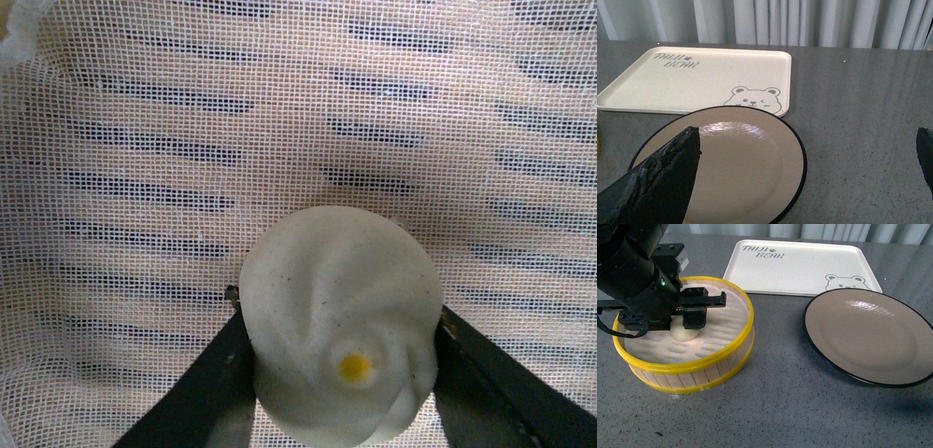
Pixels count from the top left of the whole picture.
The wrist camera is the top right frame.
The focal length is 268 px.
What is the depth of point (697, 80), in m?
0.58
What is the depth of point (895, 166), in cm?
38.7
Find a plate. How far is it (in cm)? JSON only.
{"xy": [748, 166], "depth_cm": 37.1}
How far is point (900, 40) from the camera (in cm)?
74.1
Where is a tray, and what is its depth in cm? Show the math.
Pixel: (701, 80)
Edges: (616, 78), (790, 84)
Size in the image = sqrt((790 - 616)**2 + (84 - 78)**2) = 174 px
True size ~ 37.3 cm
Distance from the camera = focal length * true size / size in the image = 268 * 37.3 / 174 = 57.5 cm
